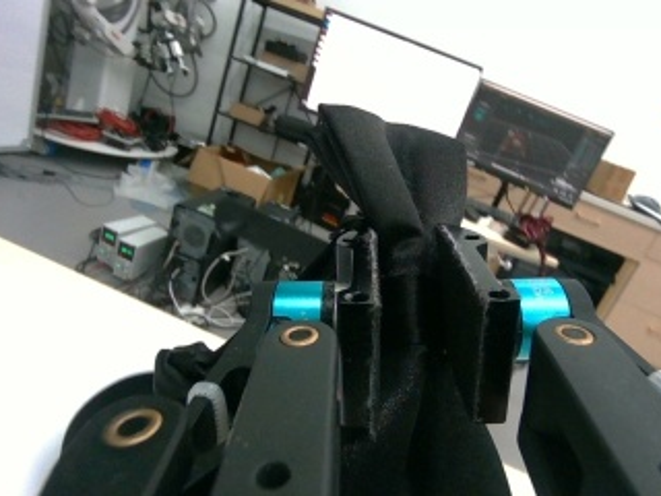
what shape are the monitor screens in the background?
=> flat rectangles
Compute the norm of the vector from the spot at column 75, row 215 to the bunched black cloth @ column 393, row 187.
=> About 2.33 meters
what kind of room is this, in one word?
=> lab
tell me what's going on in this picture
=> a black gripper with blue parts is pinching a piece of dark fabric over a white surface, with monitors, shelves, boxes and cables in the cluttered room behind it.
